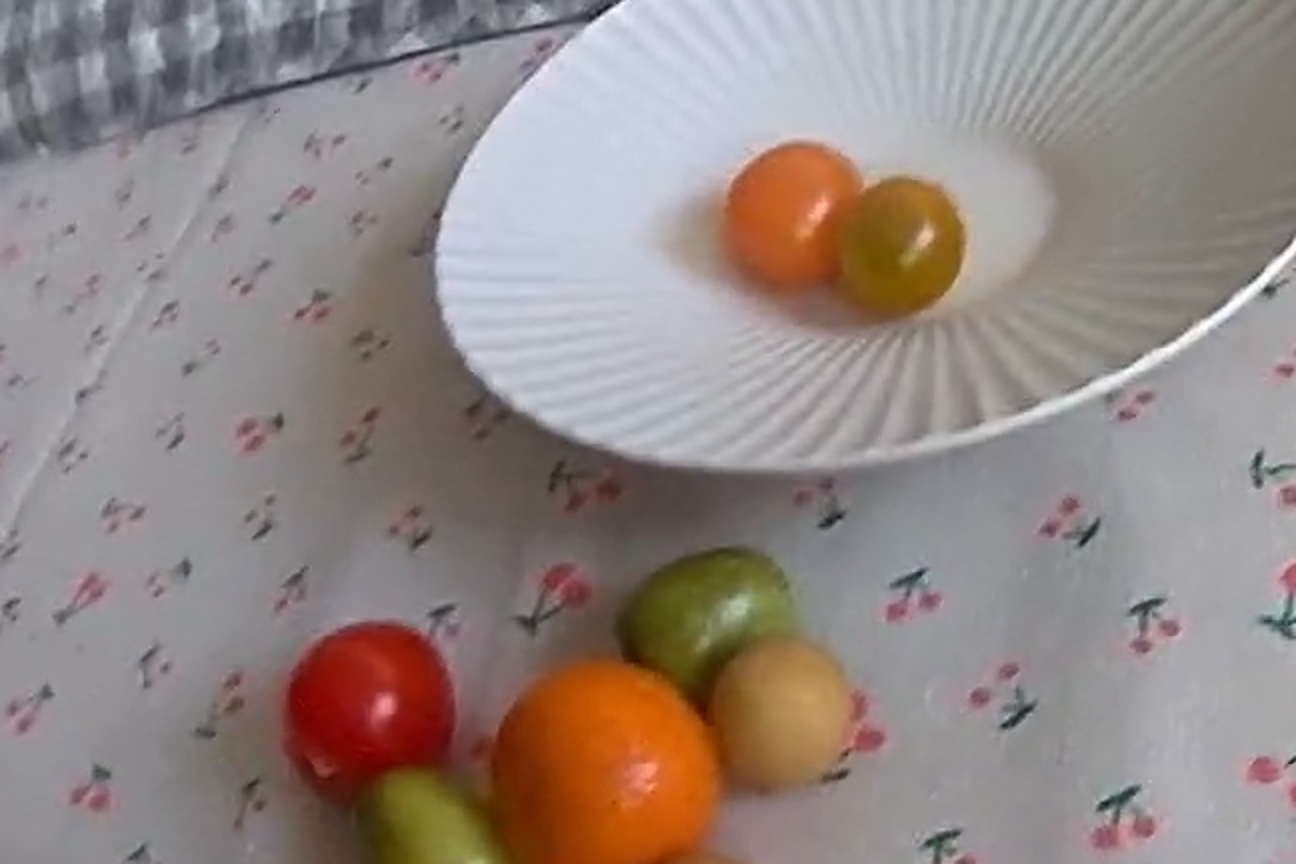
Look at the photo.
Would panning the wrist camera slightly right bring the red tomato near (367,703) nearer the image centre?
no
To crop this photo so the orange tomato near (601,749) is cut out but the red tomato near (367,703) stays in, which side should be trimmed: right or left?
right
